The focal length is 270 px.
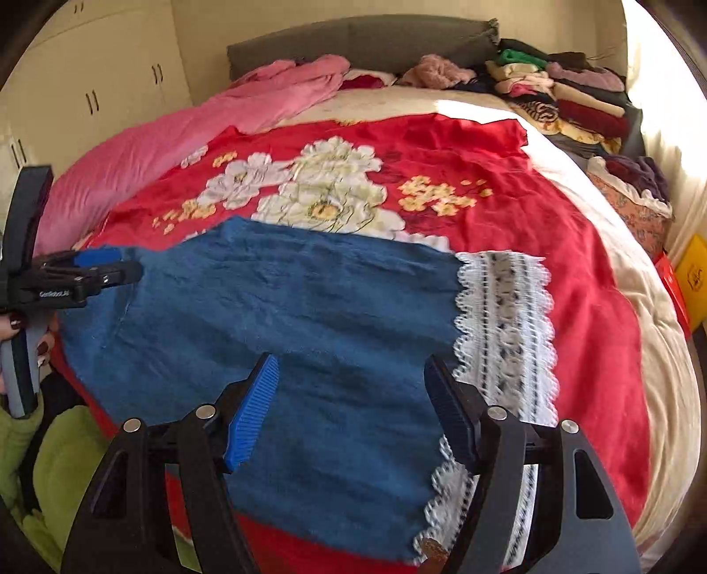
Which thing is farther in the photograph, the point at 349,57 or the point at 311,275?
the point at 349,57

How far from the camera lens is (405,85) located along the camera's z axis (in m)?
1.30

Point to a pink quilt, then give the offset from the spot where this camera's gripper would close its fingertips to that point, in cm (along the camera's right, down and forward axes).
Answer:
(177, 137), offset (-46.4, -44.7, 40.0)

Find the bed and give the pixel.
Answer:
(628, 283)

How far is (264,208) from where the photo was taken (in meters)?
0.31

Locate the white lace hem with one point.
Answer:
[508,318]

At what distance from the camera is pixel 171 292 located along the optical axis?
0.708 ft

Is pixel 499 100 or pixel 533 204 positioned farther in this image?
pixel 499 100

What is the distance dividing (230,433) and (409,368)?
4.42 inches

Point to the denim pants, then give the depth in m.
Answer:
(287, 318), 0.187 m

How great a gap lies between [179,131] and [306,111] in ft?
1.73

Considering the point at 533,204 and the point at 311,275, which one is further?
the point at 533,204

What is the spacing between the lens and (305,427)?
13.9 cm

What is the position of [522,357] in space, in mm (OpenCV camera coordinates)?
(102, 39, 134)

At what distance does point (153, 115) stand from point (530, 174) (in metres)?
2.96

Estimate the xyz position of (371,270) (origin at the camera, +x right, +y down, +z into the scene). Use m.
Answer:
(0.016, -0.016, 0.200)

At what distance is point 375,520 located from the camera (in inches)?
3.97

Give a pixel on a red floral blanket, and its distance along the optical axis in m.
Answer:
(508, 186), 0.285 m

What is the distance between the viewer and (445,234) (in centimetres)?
23.8

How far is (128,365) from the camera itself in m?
0.17

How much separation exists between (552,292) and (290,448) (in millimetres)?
222

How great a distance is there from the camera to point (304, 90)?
2.986ft
